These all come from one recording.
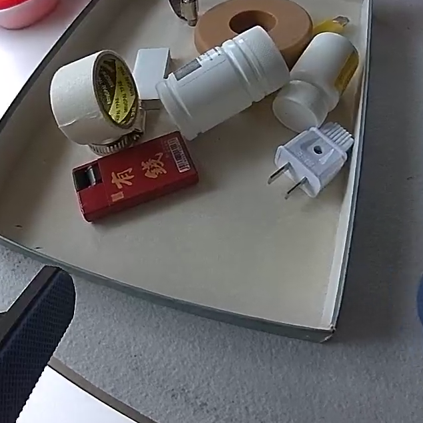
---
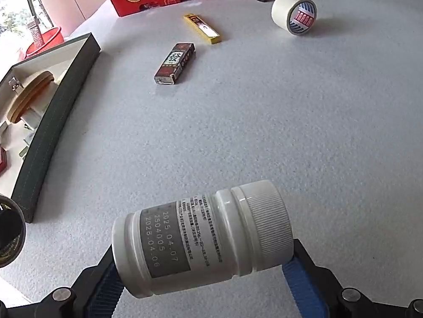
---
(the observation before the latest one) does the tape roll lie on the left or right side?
Left.
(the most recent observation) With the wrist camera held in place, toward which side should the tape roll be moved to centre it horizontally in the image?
Left.
